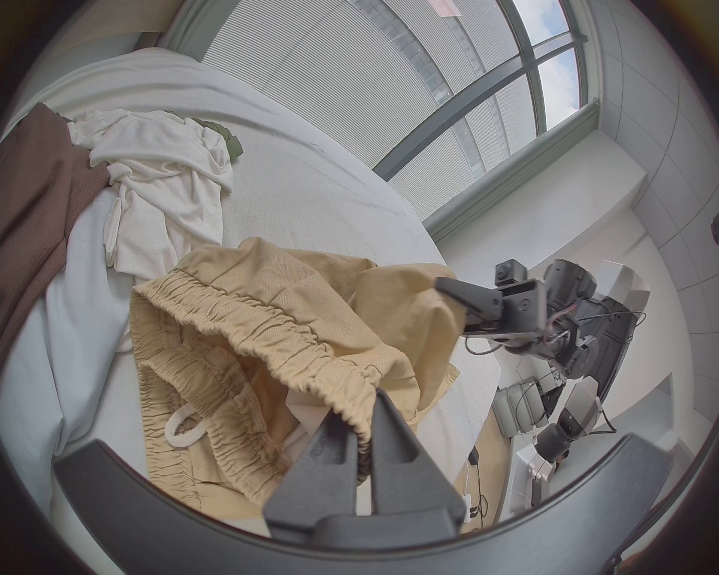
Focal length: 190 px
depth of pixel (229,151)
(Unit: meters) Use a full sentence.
Looking through the camera, pixel (229,151) is about 0.225 m away.

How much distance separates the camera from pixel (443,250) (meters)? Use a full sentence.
From the lens, pixel (443,250) is about 1.995 m away.

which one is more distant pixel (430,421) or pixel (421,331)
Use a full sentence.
When pixel (430,421) and pixel (421,331) are compared by camera distance, the farther is pixel (430,421).

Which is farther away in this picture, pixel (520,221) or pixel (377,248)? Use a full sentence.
Looking at pixel (520,221) and pixel (377,248), the one further back is pixel (520,221).

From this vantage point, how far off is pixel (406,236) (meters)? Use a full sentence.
The depth of pixel (406,236) is 0.748 m.

